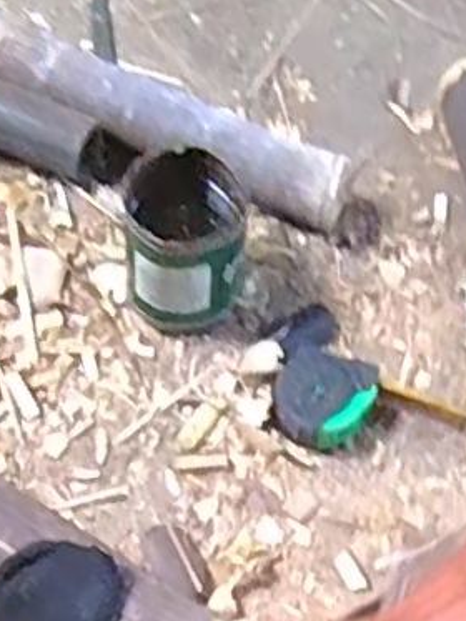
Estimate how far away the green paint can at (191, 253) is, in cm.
79.5
